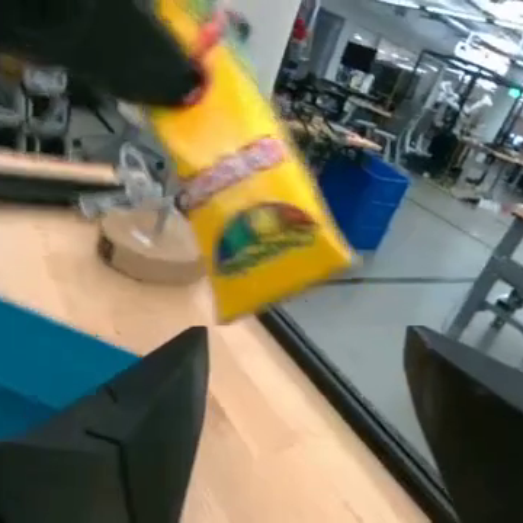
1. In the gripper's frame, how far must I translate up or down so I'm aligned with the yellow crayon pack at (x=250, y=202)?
Move 1.1 inches up.
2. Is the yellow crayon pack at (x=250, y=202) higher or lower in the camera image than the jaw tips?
In the camera image, the yellow crayon pack at (x=250, y=202) appears higher than the jaw tips.
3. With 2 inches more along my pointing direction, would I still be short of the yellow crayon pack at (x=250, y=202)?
No.
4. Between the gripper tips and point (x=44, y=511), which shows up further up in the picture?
In the picture, the gripper tips appear further up.
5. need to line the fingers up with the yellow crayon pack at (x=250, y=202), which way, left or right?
Should be left.
